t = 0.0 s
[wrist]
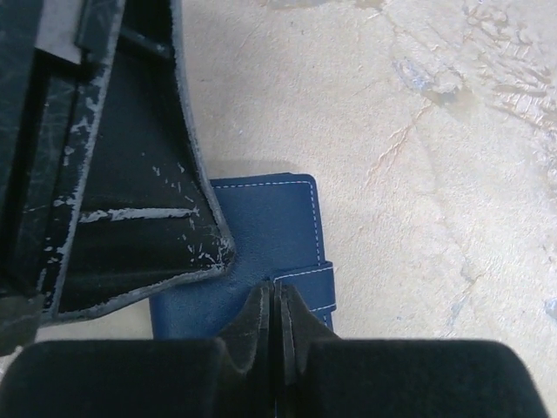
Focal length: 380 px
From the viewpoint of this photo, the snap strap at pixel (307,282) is 16.3 cm away.
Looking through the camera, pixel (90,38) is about 6.3 cm away.
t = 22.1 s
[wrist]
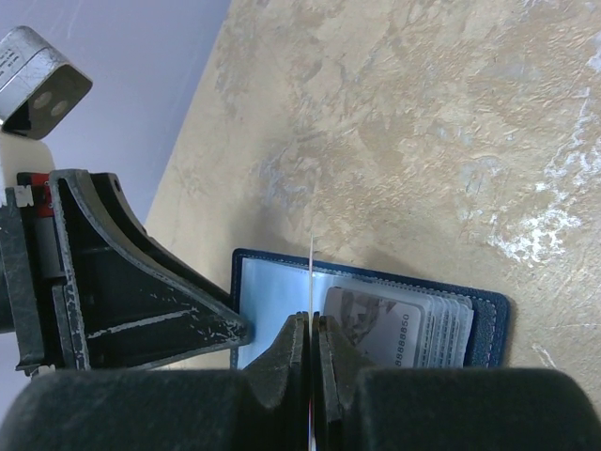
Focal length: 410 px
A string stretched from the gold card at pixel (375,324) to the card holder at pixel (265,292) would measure 6.9 cm.
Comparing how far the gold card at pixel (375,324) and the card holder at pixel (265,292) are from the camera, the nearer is the gold card.
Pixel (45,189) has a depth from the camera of 18.8 cm.
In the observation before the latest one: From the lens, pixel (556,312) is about 22.8 cm away.
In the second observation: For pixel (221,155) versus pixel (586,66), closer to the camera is pixel (586,66).
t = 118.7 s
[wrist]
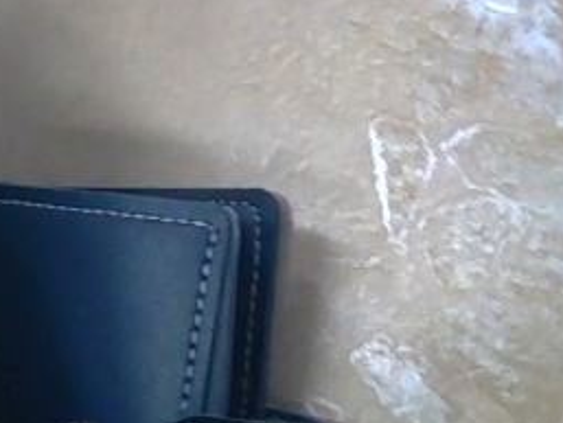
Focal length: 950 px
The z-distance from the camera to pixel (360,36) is 18.7 cm.
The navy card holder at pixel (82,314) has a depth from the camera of 17.6 cm.
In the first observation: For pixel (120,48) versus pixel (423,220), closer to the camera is pixel (120,48).
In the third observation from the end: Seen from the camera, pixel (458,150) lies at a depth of 21.4 cm.
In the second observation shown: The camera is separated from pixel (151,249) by 23.1 cm.
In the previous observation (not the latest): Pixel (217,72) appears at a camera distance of 38.7 cm.
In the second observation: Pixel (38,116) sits 19.8 cm from the camera.
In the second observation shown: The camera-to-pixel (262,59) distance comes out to 31.2 cm.
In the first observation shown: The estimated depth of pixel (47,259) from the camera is 7.0 cm.
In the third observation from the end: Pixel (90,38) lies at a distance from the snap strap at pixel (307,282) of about 12.5 cm.
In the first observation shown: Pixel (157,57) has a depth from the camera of 8.7 cm.
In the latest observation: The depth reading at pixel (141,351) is 17.1 cm.
